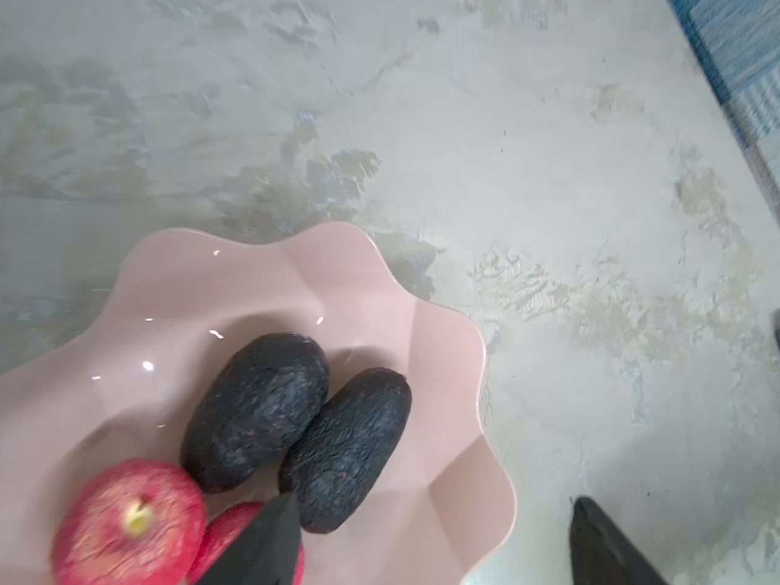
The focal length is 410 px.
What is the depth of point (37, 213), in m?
0.25
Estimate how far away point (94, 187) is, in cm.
26.4
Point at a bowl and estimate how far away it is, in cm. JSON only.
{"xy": [100, 401], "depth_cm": 21.0}
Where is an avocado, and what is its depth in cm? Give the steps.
Position in the image: (333, 463)
Edge pixels: (313, 420), (379, 473)
Size in pixels = sqrt((379 - 313)^2 + (473 - 420)^2) = 85 px
True size: about 4.6 cm
Depth = focal length * true size / size in pixels = 410 * 4.6 / 85 = 22.2 cm
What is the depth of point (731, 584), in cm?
35.0
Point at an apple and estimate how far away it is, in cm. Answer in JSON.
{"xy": [129, 537], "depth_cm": 16.9}
